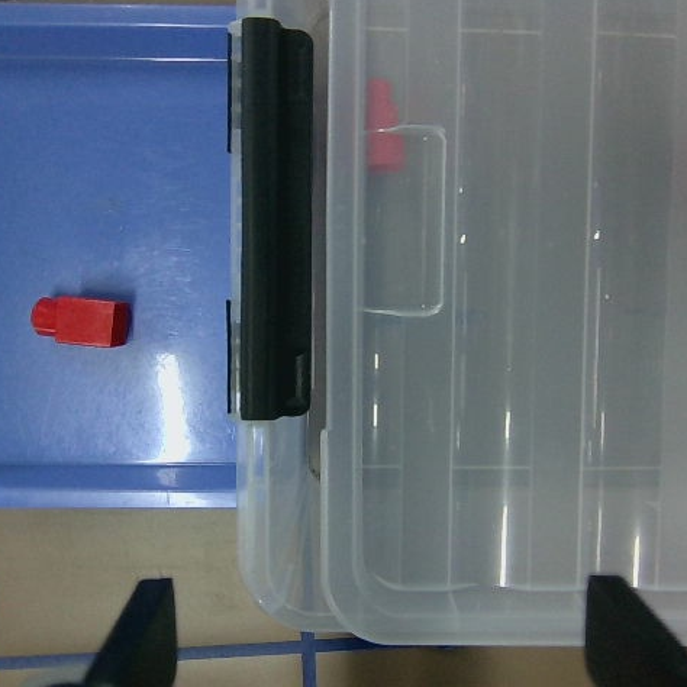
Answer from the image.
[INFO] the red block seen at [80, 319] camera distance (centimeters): 45
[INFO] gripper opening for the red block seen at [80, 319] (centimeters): 3
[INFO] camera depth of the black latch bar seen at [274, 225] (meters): 0.30
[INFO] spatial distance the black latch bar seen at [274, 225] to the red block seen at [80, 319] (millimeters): 209
